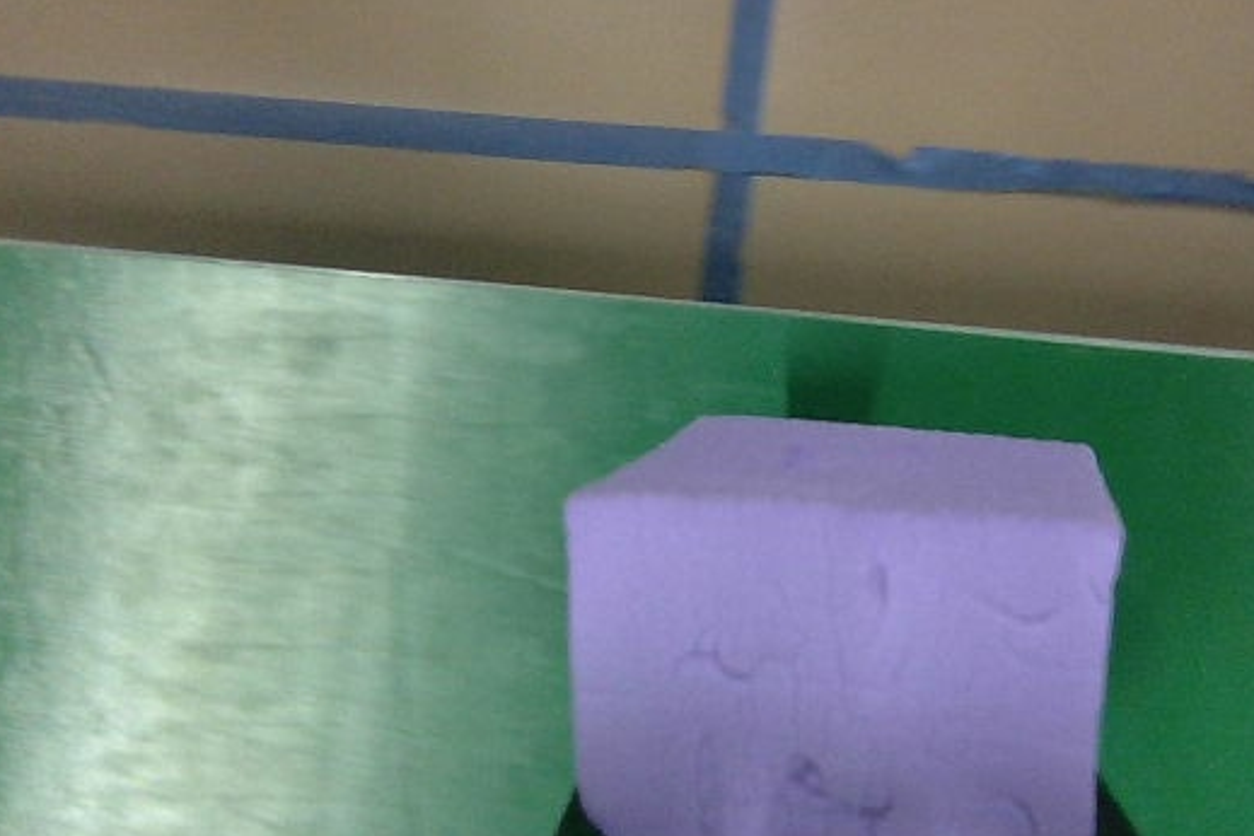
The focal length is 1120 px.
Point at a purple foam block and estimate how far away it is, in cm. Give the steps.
Pixel: (842, 627)
Opposite edges: (576, 709), (1100, 709)
Size in pixels = 1100 - 576 = 524 px
True size ~ 6.0 cm
Depth = focal length * true size / size in pixels = 1120 * 6.0 / 524 = 12.8 cm
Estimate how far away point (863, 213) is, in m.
0.269
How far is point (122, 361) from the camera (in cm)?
20.8
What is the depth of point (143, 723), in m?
0.212
